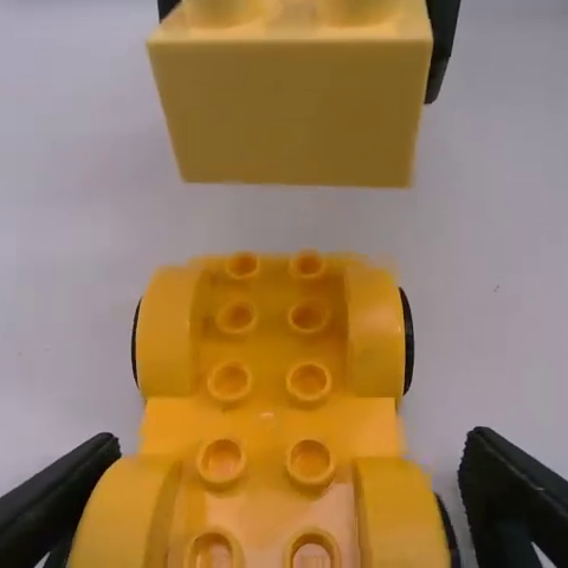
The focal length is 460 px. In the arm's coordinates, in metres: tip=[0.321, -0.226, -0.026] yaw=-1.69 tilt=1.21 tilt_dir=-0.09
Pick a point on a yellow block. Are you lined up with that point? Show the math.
Yellow block: pixel (284, 91)
Where the gripper would land if lowered straight down: (292, 456)
Gap right in the picture: about 0.005 m
Gap up in the picture: about 0.021 m
Picture right, in the arm's axes = (cos(yaw), sin(yaw)) = (cos(-1.69), sin(-1.69)) = (-0.119, -0.993)
Picture up, in the arm's axes = (-sin(yaw), cos(yaw)) = (0.993, -0.119)
Move = gap right * picture right + gap up * picture up = 0.005 * (-0.119, -0.993) + 0.021 * (0.993, -0.119) = (0.020, -0.007) m
New position = tip + move = (0.321, -0.226) + (0.020, -0.007) = (0.341, -0.233) m
Length of the move = sqrt(0.020^2 + (-0.007)^2) = 0.021 m
Lined up (within 0.02 m)? 0.021 >= 0.02, so no
